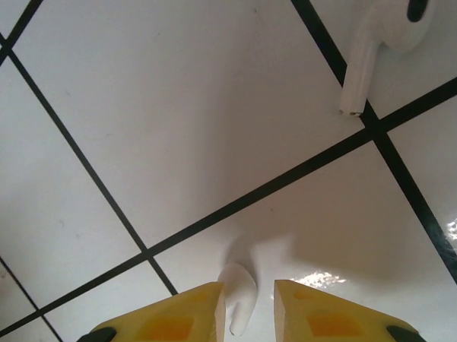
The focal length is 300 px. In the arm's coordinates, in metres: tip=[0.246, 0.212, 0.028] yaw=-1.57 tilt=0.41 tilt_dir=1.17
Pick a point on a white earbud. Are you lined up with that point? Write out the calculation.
White earbud: at (237, 295)
Where the gripper would land: (266, 267)
Offset right in the picture ≈ -0.010 m
Offset up in the picture ≈ -0.010 m
Picture right, in the arm's axes = (cos(yaw), sin(yaw)) = (cos(-1.57), sin(-1.57)) = (0.001, -1.000)
Picture up, in the arm's axes = (-sin(yaw), cos(yaw)) = (1.000, 0.001)
Move = offset right · picture right + offset up · picture up = -0.010 · (0.001, -1.000) + (-0.010) · (1.000, 0.001) = (-0.010, 0.010) m
Goal = tip + move = (0.246, 0.212) + (-0.010, 0.010) = (0.236, 0.222) m
Distance to move = √((-0.010)² + 0.010²) = 0.014 m
Lined up (within 0.02 m)? 0.014 < 0.02, so yes
